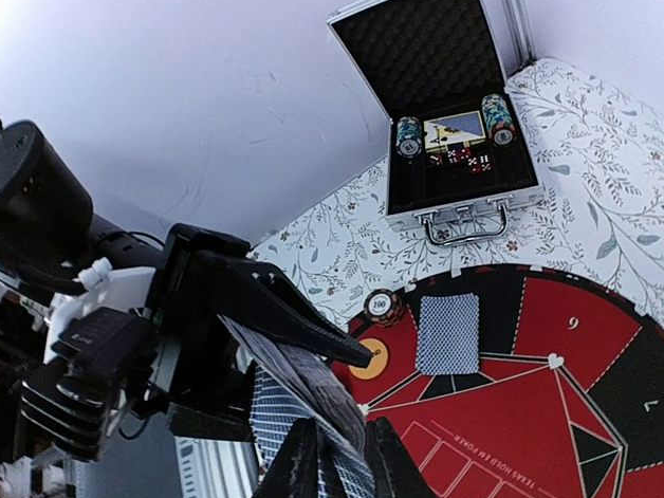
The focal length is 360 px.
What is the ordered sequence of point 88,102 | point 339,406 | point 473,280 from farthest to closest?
point 88,102 → point 473,280 → point 339,406

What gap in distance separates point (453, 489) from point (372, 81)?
537mm

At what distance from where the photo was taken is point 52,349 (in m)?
0.072

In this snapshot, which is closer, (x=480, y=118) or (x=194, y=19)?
(x=194, y=19)

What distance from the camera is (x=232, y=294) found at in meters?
0.143

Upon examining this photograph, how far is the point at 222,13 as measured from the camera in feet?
1.338

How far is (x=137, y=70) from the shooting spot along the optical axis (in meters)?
0.421

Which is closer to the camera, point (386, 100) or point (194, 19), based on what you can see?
point (194, 19)

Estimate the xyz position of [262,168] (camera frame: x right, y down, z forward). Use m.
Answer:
(-0.118, -0.136, 0.595)

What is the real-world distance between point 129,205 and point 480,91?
608mm

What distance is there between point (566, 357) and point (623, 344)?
6.2 cm

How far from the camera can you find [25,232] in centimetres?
12.3

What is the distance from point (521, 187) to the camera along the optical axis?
377mm

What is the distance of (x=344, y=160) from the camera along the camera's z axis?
2.074 feet

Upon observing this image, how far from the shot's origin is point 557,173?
39.5 cm

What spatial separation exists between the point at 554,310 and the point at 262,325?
1.018 feet

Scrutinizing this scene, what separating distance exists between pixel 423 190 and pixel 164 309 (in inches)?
15.46

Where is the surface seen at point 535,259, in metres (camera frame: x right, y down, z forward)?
(0.227, 0.012, 0.358)

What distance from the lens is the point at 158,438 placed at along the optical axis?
48.4 centimetres

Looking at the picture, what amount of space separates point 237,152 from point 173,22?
23.6 cm

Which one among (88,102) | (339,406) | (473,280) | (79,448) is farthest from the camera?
(88,102)

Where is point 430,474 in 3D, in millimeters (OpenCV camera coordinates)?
(95, 218, 292)

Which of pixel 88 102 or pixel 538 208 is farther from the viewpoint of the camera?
pixel 88 102
